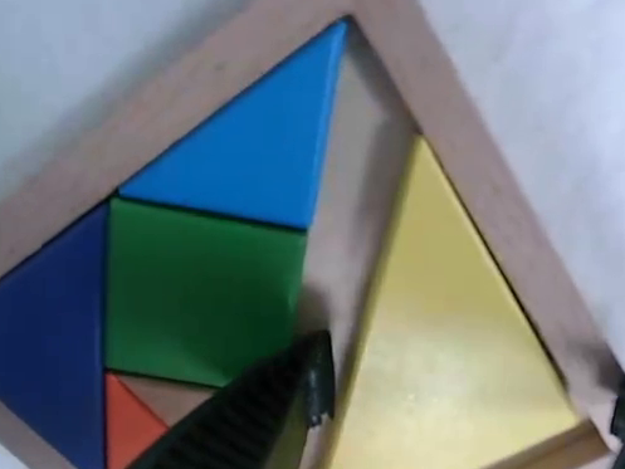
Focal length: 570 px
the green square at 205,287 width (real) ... 1.4 in
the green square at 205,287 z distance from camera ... 4.3 in
